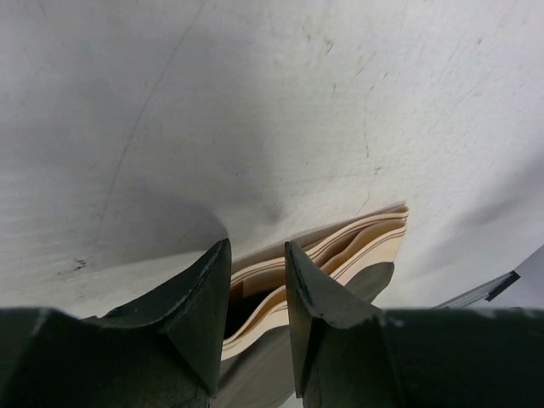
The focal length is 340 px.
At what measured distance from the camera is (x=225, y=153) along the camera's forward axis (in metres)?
0.116

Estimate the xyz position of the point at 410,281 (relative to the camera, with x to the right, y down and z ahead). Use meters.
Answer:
(0.148, 0.078, 0.352)

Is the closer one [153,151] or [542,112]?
[153,151]

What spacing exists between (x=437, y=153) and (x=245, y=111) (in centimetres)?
12.6

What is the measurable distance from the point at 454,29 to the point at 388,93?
0.032 m

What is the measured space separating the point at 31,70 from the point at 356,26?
0.293ft

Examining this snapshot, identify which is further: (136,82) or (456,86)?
(456,86)

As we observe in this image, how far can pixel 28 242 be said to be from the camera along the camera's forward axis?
105mm

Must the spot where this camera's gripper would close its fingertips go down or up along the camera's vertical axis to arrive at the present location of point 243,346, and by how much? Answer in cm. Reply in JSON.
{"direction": "down", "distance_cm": 5.6}

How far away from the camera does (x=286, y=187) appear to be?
0.475ft

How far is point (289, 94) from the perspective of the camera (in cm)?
11.1

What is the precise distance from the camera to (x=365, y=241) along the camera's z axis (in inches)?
7.53

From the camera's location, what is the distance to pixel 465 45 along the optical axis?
132 millimetres

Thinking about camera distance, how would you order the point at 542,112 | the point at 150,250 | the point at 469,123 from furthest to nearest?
the point at 542,112 → the point at 469,123 → the point at 150,250

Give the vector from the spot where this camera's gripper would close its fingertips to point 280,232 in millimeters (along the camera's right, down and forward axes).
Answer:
(10, -5, 19)

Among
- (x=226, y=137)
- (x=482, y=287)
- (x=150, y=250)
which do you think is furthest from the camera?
(x=482, y=287)

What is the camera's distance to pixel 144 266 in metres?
0.139

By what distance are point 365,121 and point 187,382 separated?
113 mm

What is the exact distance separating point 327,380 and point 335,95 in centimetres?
9.4

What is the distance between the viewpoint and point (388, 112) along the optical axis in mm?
140

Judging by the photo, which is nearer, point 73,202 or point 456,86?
point 73,202

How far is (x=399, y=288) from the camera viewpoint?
0.347 metres

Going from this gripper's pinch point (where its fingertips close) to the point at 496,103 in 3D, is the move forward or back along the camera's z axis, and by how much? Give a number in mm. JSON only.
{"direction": "forward", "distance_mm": 25}

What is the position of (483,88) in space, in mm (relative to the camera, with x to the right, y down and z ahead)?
(103, -58, 160)

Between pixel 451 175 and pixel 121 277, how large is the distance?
0.199m

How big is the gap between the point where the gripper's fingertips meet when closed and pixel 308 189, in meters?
0.034

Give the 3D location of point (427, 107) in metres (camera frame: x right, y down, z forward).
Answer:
(0.071, -0.045, 0.149)
